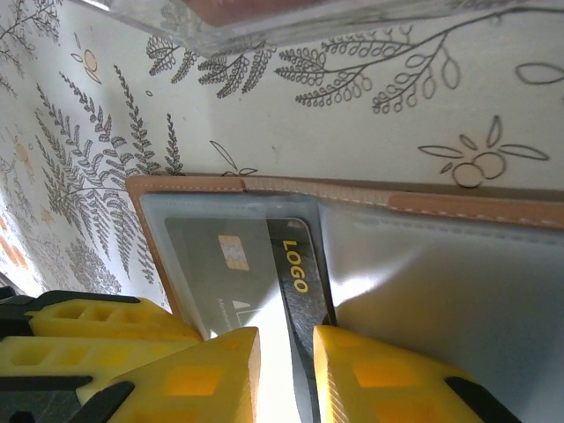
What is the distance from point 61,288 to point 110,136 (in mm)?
218

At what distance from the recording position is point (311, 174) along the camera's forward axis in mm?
83

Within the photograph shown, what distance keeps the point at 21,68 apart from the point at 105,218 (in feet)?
0.260

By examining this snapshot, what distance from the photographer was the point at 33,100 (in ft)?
0.547

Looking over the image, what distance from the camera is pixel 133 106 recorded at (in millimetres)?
117

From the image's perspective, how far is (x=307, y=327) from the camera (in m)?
0.098

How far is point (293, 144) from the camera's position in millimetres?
83

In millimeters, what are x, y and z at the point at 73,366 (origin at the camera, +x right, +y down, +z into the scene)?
(-64, 47, 103)

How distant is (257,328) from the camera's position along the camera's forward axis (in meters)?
0.089

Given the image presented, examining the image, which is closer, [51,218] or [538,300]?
[538,300]

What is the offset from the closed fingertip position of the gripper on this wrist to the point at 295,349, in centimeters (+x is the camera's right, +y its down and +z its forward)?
(0.2, 0.7, 1.2)

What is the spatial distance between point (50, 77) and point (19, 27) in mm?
24

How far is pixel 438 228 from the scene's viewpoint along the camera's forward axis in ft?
0.216

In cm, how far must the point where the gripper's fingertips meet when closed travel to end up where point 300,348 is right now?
1.2

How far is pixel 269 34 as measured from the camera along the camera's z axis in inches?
2.84

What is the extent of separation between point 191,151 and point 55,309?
86mm

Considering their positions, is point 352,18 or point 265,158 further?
point 265,158

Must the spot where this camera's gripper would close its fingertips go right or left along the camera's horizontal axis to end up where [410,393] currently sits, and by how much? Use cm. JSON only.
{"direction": "right", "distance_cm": 2.1}

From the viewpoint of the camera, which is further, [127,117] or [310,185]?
[127,117]

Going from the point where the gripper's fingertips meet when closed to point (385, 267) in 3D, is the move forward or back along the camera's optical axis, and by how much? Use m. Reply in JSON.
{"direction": "back", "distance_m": 0.018}

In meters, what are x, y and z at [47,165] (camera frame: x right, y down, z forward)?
(-0.133, -0.026, 0.190)

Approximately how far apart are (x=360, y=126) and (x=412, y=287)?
3.6cm

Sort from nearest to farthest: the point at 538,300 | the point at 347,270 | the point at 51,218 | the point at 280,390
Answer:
1. the point at 538,300
2. the point at 347,270
3. the point at 280,390
4. the point at 51,218

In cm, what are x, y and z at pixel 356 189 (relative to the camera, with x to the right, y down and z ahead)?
(1.6, -0.5, 7.7)

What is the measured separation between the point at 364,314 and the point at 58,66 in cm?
14.9

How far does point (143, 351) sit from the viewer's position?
0.376 feet

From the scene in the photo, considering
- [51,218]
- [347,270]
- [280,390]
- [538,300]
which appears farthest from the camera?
[51,218]
